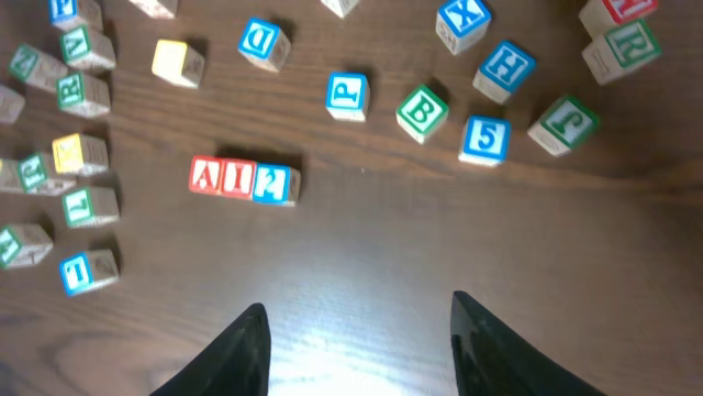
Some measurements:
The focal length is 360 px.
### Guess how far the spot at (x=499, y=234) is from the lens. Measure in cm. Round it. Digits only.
29

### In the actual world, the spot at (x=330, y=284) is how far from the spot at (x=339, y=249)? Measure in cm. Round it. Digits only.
3

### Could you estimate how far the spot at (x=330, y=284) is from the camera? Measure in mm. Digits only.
310

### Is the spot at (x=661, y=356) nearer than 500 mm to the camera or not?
yes

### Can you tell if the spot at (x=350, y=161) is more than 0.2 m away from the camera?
yes

